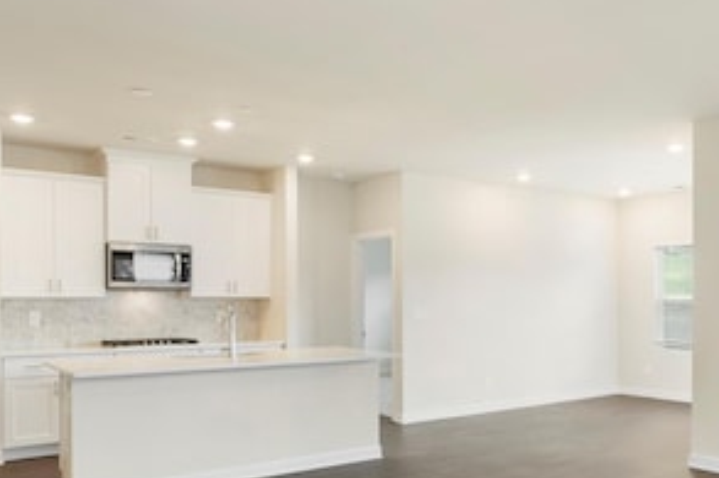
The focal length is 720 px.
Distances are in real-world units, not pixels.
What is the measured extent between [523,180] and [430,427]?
3.07 m

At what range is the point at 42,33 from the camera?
4.19 meters

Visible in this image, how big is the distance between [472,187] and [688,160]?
246cm

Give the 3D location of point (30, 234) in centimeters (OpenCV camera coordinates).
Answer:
(-277, -2, 691)

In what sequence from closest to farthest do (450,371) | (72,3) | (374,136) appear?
(72,3) → (374,136) → (450,371)

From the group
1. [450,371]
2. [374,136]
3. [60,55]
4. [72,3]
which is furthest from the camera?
[450,371]

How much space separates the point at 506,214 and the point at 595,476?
402 cm

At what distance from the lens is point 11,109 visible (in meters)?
5.89

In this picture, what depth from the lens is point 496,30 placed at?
148 inches

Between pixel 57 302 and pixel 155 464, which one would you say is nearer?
pixel 155 464

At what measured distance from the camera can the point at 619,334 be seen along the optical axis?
9.37 meters

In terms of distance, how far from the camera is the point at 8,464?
640 cm

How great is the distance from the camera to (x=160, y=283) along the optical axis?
7346 millimetres

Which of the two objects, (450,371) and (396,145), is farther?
(450,371)

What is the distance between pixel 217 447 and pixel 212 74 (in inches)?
103

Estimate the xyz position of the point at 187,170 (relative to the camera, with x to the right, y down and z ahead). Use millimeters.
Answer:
(-1606, -653, 7540)

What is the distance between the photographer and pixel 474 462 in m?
5.73

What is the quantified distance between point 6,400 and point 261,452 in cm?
232

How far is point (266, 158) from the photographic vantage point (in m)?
7.59

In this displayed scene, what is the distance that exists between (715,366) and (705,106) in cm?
196

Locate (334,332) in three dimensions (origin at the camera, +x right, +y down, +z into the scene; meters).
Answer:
(-0.23, 1.10, 8.57)

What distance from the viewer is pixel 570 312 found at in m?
8.95

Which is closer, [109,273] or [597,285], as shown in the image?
[109,273]
